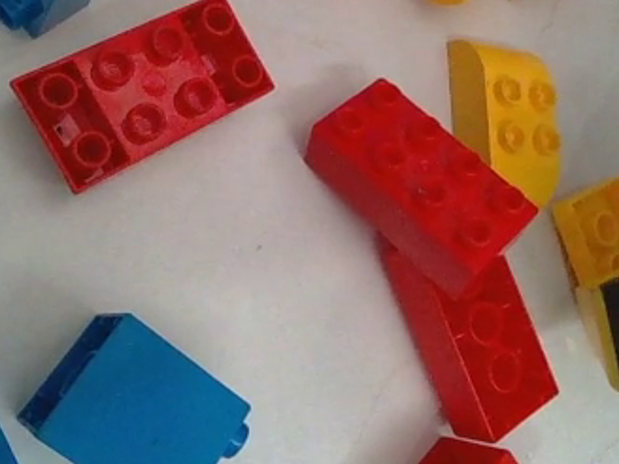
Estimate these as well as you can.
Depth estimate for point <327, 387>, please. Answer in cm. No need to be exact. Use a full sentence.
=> The distance from the camera to point <327, 387> is 23 cm.
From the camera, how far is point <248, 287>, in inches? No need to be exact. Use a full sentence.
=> The range from the camera to point <248, 287> is 9 in.
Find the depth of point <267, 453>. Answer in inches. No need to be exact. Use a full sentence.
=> The distance between the lens and point <267, 453> is 9 in.
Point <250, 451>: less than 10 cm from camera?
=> no
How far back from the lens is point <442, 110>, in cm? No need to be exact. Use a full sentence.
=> From where the picture was taken, point <442, 110> is about 26 cm away.
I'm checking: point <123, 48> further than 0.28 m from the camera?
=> no
